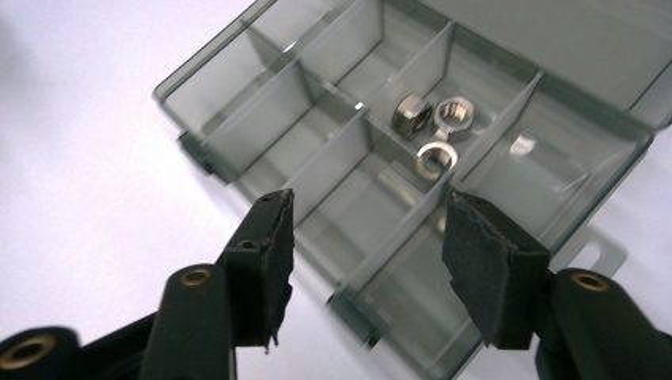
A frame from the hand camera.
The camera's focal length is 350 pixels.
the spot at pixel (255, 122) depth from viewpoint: 18 cm
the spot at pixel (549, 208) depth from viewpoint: 17 cm
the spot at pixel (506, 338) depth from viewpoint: 7 cm
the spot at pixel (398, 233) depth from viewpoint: 17 cm
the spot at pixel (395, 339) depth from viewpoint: 16 cm
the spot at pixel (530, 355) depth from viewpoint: 15 cm
